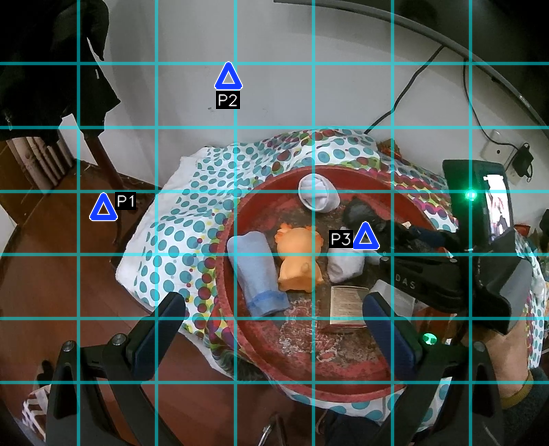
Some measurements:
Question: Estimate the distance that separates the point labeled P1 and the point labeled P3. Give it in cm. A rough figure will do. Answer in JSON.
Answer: {"result_cm": 157}

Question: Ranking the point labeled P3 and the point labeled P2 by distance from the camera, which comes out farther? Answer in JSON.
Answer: {"result": "point labeled P2"}

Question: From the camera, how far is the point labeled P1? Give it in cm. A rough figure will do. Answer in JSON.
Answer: {"result_cm": 110}

